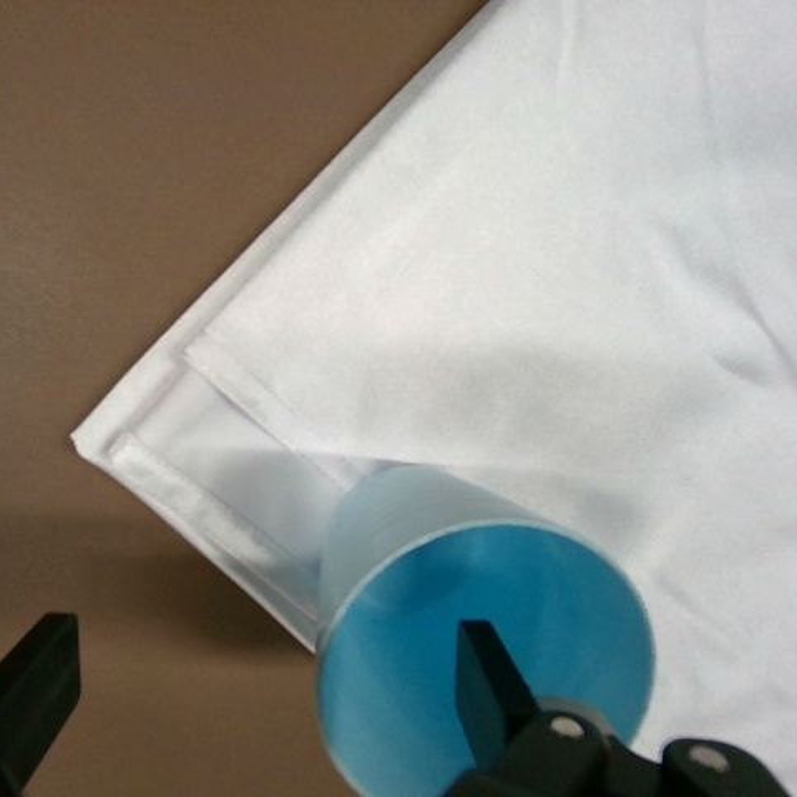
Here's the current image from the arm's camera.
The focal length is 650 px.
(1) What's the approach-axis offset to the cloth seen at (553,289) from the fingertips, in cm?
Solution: approx. 6.5 centimetres
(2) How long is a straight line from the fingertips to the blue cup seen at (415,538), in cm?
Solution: approx. 4.9 centimetres
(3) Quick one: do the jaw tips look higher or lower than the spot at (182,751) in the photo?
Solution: higher
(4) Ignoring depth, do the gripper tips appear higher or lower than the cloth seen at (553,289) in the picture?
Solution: lower
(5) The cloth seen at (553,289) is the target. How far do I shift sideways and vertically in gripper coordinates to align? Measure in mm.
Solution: right 94 millimetres, up 97 millimetres
